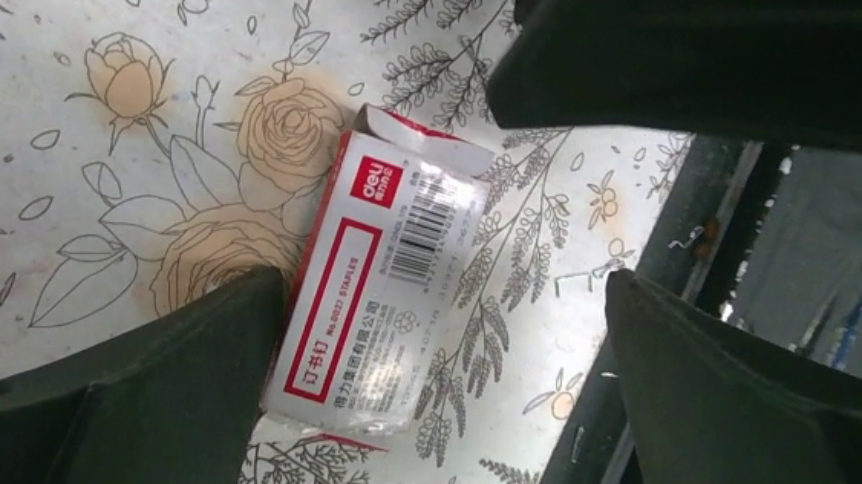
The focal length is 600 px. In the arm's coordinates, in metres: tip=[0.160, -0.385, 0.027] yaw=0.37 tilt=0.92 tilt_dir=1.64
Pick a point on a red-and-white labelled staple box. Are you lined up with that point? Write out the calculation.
Red-and-white labelled staple box: at (401, 206)
Spot straight below the gripper: (439, 280)
Offset right in the picture ≈ -0.011 m
Offset up in the picture ≈ 0.019 m
Picture right, in the arm's axes = (cos(yaw), sin(yaw)) = (cos(0.37), sin(0.37)) = (0.932, 0.362)
Picture up, in the arm's axes = (-sin(yaw), cos(yaw)) = (-0.362, 0.932)
Move = offset right * picture right + offset up * picture up = -0.011 * (0.932, 0.362) + 0.019 * (-0.362, 0.932) = (-0.017, 0.014) m
Goal = tip + move = (0.160, -0.385) + (-0.017, 0.014) = (0.143, -0.371) m
Distance to move = sqrt((-0.017)^2 + 0.014^2) = 0.022 m
Lined up (within 0.02 m)? 0.022 >= 0.02, so no
